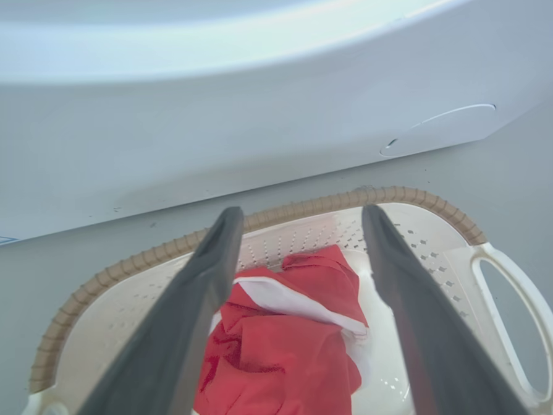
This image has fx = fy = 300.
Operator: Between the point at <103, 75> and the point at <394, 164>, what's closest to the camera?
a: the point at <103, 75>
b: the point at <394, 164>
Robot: a: the point at <103, 75>
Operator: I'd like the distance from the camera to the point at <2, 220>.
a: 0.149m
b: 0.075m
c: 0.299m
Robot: c: 0.299m
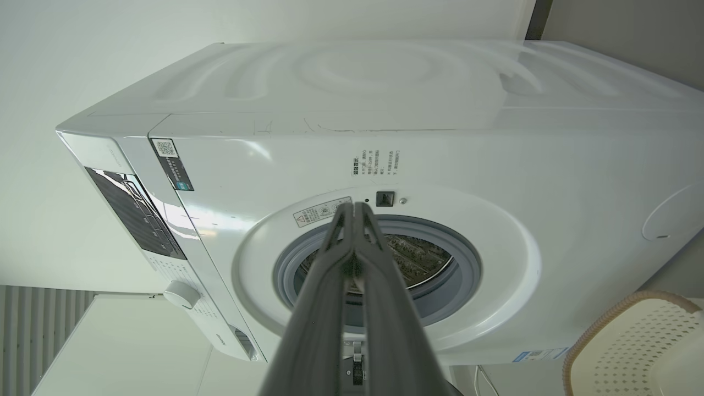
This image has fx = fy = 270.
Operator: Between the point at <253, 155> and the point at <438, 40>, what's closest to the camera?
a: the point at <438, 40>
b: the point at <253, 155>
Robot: b: the point at <253, 155>
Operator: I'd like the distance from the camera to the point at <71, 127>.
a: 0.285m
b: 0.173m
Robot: a: 0.285m
